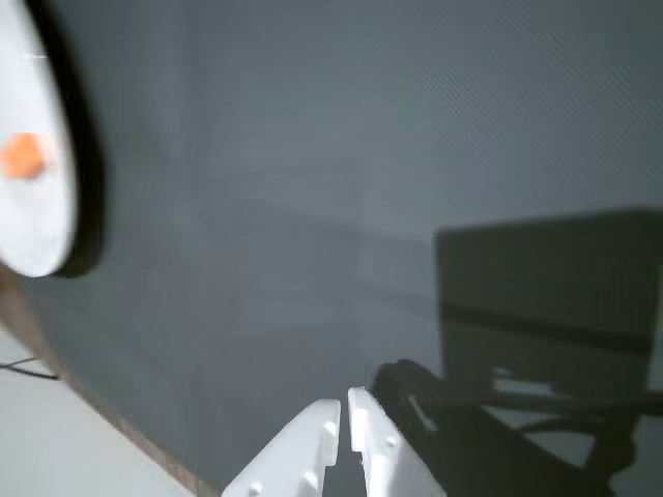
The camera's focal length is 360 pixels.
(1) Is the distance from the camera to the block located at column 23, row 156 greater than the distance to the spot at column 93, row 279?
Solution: nope
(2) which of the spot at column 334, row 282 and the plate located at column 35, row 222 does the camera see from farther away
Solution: the plate located at column 35, row 222
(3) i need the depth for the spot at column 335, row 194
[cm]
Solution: roughly 12.0 centimetres
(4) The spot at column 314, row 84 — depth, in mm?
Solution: roughly 112 millimetres
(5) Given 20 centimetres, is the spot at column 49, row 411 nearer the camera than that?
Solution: nope
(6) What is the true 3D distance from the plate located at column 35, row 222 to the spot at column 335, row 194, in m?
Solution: roughly 0.225 metres
